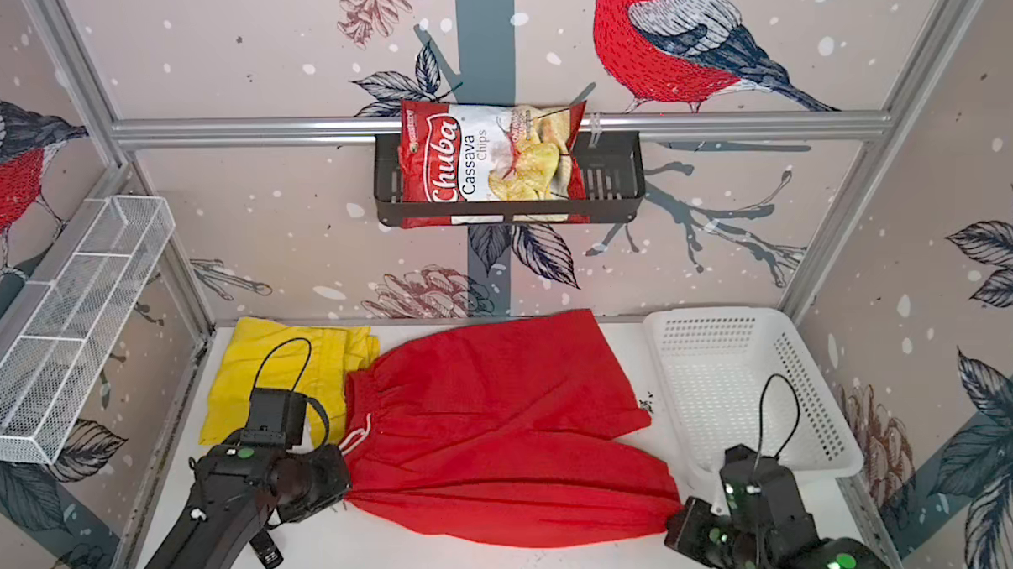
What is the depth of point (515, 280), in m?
1.24
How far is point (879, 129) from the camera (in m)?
0.96
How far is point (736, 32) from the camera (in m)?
0.89
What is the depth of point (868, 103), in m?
0.95
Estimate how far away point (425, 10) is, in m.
0.87
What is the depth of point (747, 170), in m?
1.05
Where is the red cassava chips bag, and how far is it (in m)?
(451, 153), 0.909 m
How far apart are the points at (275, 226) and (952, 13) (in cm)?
106.4
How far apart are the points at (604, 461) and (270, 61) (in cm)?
78.5
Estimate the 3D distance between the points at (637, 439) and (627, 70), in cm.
59.1
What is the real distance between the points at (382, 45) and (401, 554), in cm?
75.2
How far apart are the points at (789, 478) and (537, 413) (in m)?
0.53
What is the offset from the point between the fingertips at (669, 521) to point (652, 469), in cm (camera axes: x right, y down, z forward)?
1.6, -4.9, 12.7
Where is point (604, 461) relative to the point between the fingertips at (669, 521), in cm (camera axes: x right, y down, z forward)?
-6.0, -6.3, 11.5
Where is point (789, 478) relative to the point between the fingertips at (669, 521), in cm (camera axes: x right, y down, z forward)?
4.5, -9.4, -21.4
